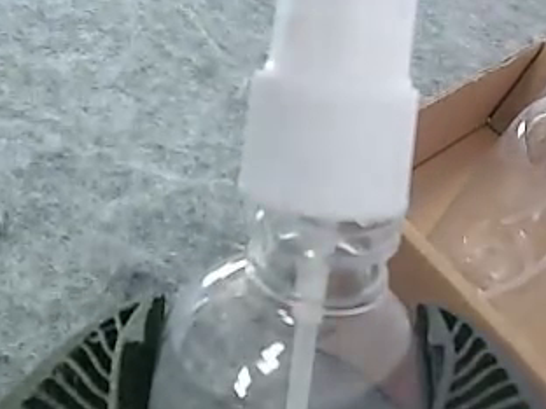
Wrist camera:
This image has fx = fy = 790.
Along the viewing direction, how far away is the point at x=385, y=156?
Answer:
Looks like 9.8 centimeters.
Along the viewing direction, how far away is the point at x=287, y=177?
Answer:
Looks like 9.9 centimeters.
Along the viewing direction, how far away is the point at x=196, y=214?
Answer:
Looks like 30.8 centimeters.
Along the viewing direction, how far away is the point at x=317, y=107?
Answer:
Looks like 9.5 centimeters.
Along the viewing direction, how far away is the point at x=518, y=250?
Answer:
Looks like 28.0 centimeters.
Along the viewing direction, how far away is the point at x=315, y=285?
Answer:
Looks like 10.6 centimeters.
